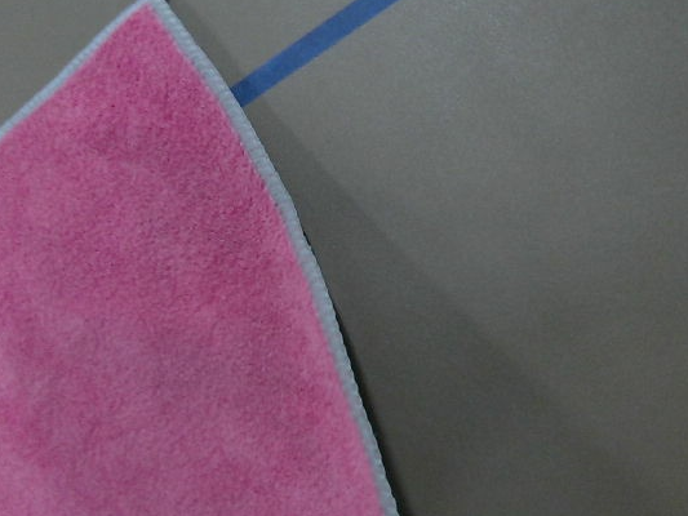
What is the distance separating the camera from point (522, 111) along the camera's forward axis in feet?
0.655

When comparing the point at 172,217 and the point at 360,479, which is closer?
the point at 360,479

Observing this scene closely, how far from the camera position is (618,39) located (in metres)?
0.193

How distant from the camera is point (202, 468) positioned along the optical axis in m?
0.214

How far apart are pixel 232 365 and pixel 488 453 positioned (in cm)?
9.2

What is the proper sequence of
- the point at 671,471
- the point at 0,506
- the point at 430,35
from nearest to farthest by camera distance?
the point at 671,471, the point at 430,35, the point at 0,506

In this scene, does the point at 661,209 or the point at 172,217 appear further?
the point at 172,217

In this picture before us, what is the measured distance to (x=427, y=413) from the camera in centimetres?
19.7

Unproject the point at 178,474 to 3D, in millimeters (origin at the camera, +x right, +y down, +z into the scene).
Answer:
(-60, 78, 217)

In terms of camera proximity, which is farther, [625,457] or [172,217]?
[172,217]

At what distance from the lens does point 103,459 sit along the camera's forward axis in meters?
0.226

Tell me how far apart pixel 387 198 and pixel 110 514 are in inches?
6.15

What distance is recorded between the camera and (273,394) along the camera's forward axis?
209 millimetres

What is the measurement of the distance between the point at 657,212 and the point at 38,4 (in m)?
0.270

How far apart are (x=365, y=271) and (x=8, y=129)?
0.575 feet

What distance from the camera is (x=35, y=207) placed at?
0.817ft

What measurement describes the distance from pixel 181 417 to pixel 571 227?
0.151 meters

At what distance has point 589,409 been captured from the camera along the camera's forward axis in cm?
18.4

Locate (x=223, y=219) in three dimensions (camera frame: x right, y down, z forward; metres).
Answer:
(-0.045, -0.014, 0.222)

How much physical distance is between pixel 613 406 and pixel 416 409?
0.061 meters

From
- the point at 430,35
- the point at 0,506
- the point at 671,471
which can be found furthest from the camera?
the point at 0,506

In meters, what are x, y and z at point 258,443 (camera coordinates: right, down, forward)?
(-0.030, 0.065, 0.209)

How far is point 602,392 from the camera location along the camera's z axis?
0.183m
